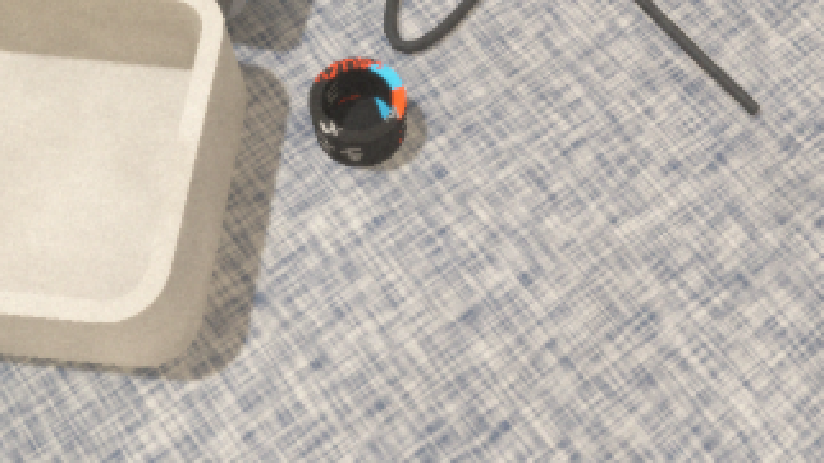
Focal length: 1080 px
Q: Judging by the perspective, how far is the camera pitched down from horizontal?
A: 67°
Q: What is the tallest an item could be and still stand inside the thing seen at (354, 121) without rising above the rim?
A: 19 mm
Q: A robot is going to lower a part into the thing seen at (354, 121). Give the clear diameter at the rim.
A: 26 mm
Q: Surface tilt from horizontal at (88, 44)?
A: 90°
